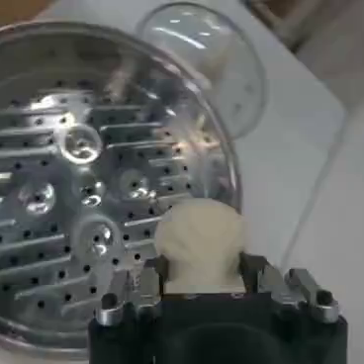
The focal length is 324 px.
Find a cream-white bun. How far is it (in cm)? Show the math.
Pixel: (199, 242)
Edge pixels: (156, 245), (245, 245)
Apparent size = 245 - 156 = 89 px
Actual size ≈ 5.1 cm
Depth = focal length * actual size / apparent size = 324 * 5.1 / 89 = 18.6 cm
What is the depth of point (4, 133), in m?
0.324
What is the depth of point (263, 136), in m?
0.651
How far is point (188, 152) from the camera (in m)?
0.388
